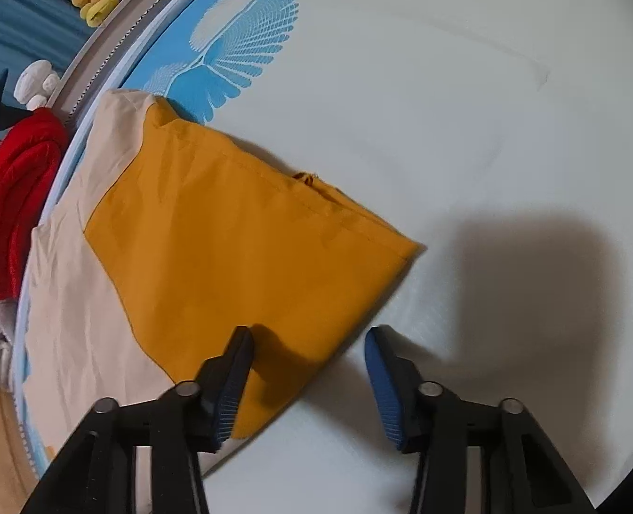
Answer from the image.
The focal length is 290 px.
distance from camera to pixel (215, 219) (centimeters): 15
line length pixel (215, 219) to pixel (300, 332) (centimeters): 8
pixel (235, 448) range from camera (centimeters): 13
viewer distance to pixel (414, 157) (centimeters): 13
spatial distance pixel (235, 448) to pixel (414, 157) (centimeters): 18
